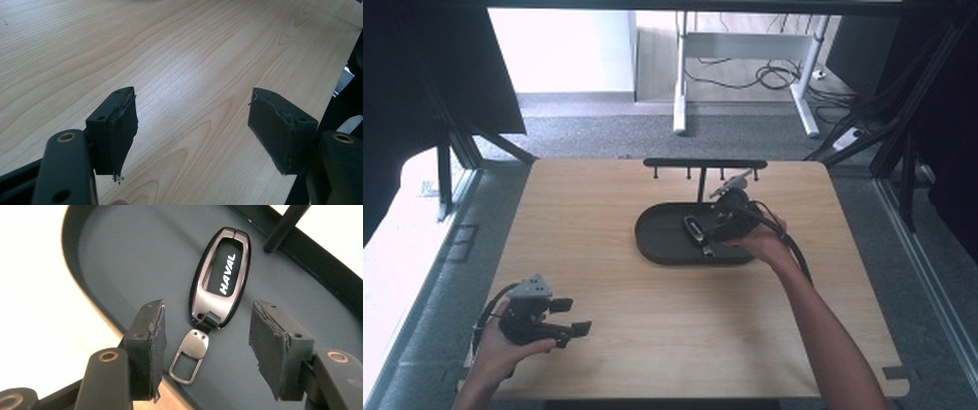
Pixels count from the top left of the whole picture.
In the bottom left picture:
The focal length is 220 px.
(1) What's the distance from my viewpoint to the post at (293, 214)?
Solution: Roughly 14.8 centimetres.
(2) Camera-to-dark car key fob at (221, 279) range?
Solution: Roughly 18.2 centimetres.
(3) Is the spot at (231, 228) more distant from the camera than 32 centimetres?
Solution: No.
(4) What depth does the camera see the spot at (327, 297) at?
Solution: Roughly 18.8 centimetres.
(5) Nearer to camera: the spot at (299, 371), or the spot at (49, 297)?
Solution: The spot at (299, 371).
